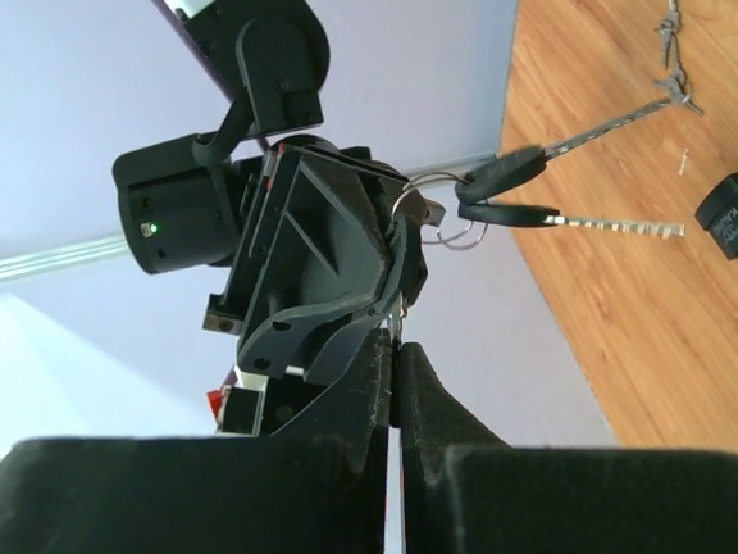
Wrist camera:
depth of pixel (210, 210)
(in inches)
12 in.

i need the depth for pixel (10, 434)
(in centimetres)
82 cm.

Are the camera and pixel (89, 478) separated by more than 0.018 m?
Yes.

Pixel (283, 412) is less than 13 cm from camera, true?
No.

